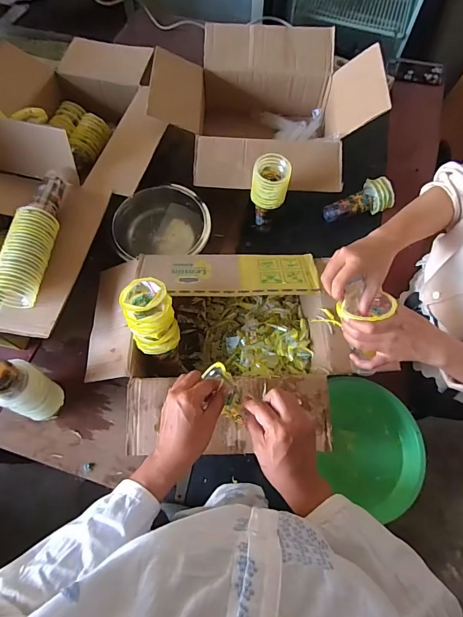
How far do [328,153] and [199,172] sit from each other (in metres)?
0.293

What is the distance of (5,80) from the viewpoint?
2.791ft

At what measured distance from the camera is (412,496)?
598mm

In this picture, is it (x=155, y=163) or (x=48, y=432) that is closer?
(x=48, y=432)

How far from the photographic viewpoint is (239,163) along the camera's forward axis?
0.819 metres

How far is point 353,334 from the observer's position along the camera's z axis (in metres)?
0.483

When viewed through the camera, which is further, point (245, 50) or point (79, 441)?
point (245, 50)

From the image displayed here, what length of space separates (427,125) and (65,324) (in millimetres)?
1120

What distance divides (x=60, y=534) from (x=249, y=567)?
240 millimetres

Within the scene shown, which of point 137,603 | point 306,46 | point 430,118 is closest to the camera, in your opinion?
point 137,603

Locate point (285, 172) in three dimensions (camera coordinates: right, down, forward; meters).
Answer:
(0.106, -0.270, 0.717)

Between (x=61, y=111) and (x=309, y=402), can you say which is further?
(x=61, y=111)

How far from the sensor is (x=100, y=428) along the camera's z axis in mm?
694

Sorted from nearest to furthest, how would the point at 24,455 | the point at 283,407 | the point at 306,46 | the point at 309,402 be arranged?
the point at 283,407, the point at 309,402, the point at 24,455, the point at 306,46

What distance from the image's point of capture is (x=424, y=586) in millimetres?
364

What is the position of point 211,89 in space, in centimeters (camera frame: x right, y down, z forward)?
(-5.2, -57.6, 94.9)

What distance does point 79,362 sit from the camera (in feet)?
2.445

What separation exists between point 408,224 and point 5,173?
84.1 cm

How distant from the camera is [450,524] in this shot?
126.0 centimetres

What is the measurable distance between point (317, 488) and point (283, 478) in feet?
0.151

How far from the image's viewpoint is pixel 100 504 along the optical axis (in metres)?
0.395

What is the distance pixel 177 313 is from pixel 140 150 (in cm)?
36.3

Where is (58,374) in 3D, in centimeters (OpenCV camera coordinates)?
(-35.4, 13.6, 74.0)
